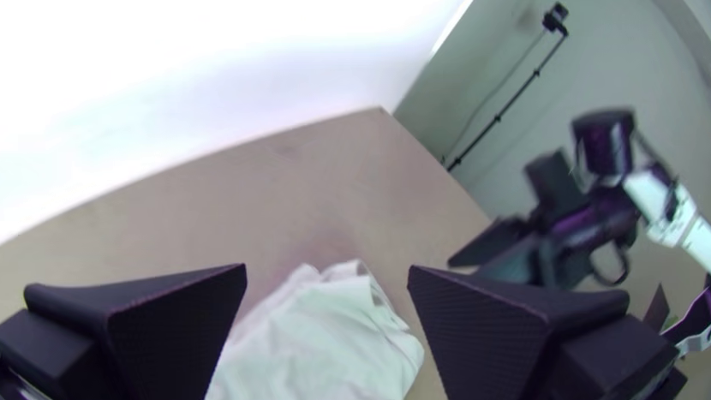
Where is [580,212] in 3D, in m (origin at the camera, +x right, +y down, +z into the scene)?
(0.202, 0.012, 0.208)

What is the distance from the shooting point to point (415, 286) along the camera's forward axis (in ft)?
0.349

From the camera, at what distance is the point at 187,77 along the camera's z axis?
0.279 metres

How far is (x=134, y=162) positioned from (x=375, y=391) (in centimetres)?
38.6

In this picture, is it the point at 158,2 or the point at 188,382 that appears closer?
the point at 188,382

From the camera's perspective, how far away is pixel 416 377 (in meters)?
0.319

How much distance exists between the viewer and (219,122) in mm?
380

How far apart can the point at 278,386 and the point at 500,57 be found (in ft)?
5.859

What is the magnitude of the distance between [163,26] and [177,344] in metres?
0.288

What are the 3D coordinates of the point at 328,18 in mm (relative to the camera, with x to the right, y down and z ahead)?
(-34, -268, 377)

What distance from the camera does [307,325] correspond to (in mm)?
266

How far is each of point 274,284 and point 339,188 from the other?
0.619ft

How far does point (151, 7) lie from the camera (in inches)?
6.96

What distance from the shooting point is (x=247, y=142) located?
0.414 m

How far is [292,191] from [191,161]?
14.6cm

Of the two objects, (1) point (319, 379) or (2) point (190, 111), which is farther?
(2) point (190, 111)

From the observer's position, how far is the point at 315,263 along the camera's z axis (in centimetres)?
35.3

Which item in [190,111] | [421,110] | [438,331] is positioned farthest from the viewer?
[421,110]

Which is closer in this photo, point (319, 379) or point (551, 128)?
point (319, 379)

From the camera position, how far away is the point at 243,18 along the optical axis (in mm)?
274

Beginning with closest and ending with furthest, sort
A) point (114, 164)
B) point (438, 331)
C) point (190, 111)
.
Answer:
point (438, 331)
point (114, 164)
point (190, 111)

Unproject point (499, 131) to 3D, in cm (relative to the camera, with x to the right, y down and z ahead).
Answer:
(91.3, -42.2, 167.0)

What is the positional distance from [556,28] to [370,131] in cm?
111.1
